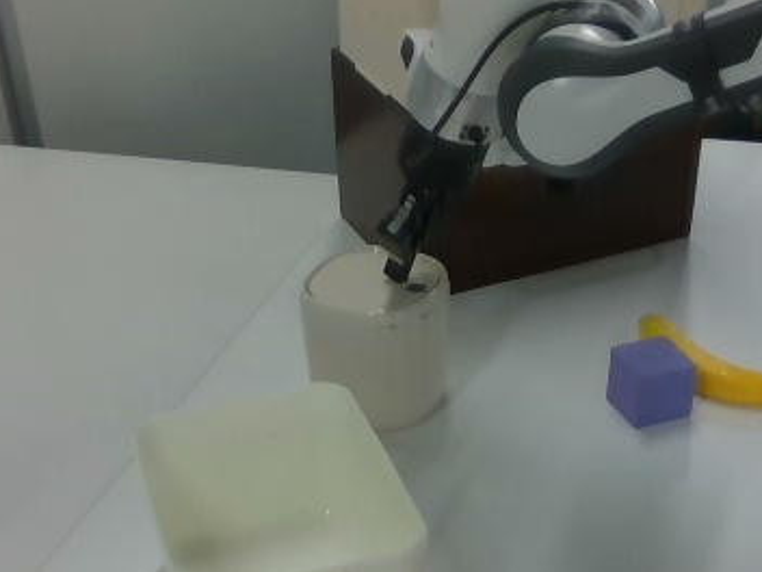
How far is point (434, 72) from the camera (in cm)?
105.5
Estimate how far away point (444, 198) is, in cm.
117.8
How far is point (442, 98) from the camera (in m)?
1.061
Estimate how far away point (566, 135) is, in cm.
94.5
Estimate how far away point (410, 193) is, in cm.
114.0
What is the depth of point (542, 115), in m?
0.943
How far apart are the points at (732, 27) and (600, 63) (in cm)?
9.0
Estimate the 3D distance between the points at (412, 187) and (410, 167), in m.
0.017
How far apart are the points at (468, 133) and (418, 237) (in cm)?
13.4
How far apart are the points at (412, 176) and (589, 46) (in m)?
0.229
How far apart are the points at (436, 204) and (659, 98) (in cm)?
27.4
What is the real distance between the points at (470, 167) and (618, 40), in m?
0.192
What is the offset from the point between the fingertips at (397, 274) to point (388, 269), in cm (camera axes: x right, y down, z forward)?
-0.9, -0.1, -1.6
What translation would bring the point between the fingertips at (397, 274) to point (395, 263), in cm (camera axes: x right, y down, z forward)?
-0.3, -0.6, -2.5
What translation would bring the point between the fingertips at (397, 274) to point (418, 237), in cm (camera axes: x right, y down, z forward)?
1.6, -2.4, -5.9
